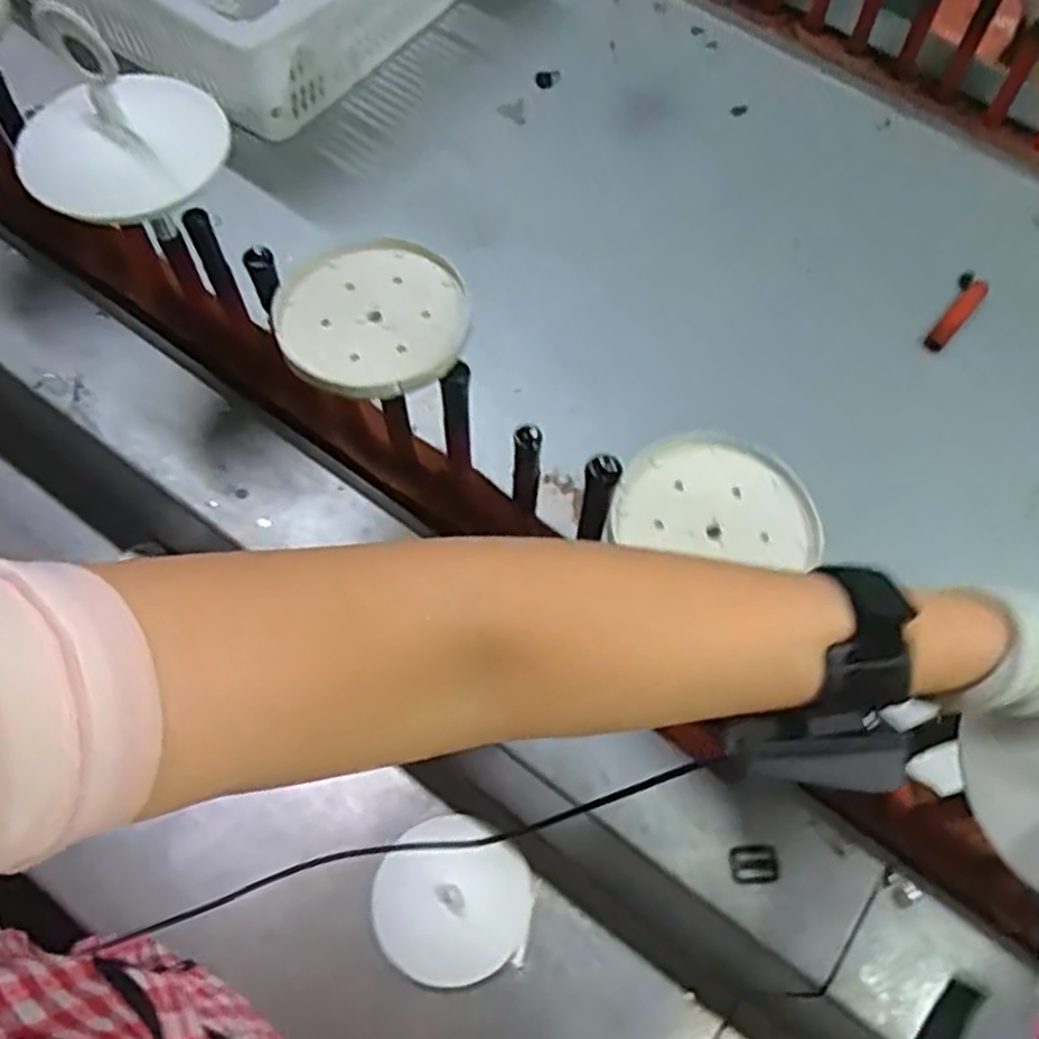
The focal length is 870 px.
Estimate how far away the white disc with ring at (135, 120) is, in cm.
51.5
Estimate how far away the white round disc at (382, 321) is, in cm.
50.9
